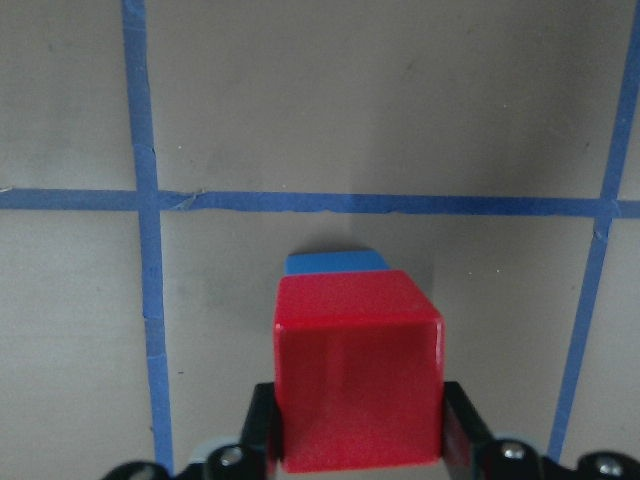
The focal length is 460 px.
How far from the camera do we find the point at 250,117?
217 mm

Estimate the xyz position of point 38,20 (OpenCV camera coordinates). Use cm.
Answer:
(-12.4, -9.3, 19.8)

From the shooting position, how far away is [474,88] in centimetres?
22.4

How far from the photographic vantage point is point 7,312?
23.2 centimetres

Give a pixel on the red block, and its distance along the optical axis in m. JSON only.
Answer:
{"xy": [359, 371], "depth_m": 0.131}

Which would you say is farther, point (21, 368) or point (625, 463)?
point (21, 368)

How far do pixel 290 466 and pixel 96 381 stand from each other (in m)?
0.159

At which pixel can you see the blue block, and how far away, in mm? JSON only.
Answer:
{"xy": [335, 262], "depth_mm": 223}

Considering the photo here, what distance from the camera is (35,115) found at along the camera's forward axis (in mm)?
208

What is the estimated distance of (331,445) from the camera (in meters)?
0.134

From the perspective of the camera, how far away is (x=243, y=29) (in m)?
0.207

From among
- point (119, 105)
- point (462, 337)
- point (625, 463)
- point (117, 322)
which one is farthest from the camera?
point (462, 337)

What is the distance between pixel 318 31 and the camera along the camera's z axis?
0.688ft

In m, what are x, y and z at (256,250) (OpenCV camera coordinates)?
(-0.035, 0.007, 0.235)

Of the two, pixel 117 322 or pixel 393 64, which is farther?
pixel 117 322

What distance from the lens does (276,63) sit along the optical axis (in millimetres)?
212

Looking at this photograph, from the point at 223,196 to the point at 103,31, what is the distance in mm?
88

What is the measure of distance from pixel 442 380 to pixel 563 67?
17.4cm

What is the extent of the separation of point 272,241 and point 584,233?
0.168 meters
